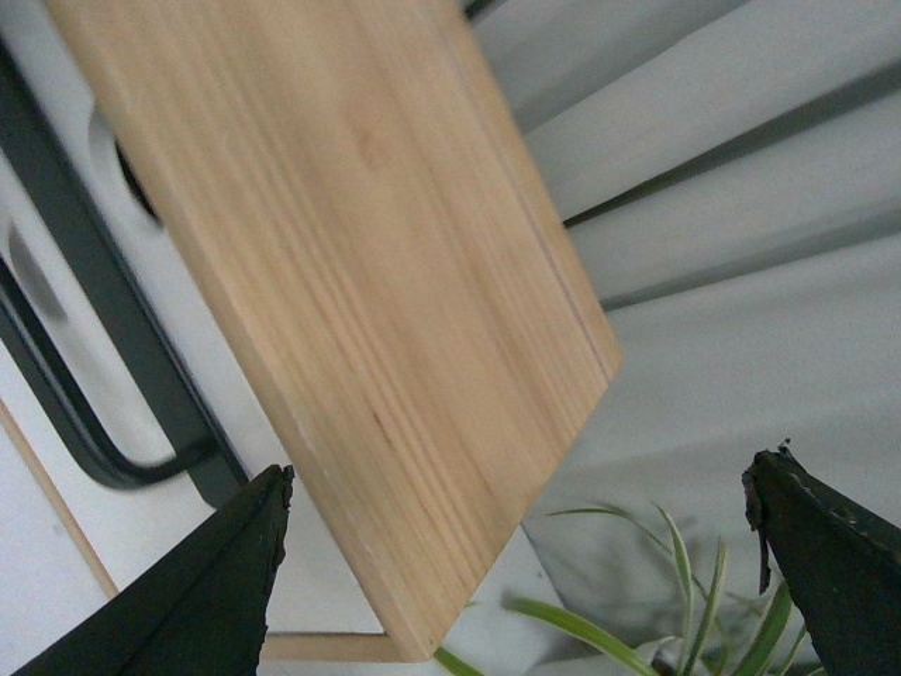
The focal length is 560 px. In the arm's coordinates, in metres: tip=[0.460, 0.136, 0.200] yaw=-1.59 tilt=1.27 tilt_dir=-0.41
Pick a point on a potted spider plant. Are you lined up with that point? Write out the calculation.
Potted spider plant: pixel (693, 654)
Spot straight below the gripper: (264, 525)
Error right in the image ≈ 0.428 m
Error up in the image ≈ -0.007 m
Image right, in the arm's axes = (cos(yaw), sin(yaw)) = (cos(-1.59), sin(-1.59)) = (-0.019, -1.000)
Image up, in the arm's axes = (-sin(yaw), cos(yaw)) = (1.000, -0.019)
Move = error right × image right + error up × image up = 0.428 × (-0.019, -1.000) + (-0.007) × (1.000, -0.019) = (-0.015, -0.428) m
New position = tip + move = (0.460, 0.136) + (-0.015, -0.428) = (0.445, -0.292) m
Length of the move = √((-0.015)² + (-0.428)²) = 0.428 m
Lined up (within 0.02 m)? 0.428 ≥ 0.02, so no
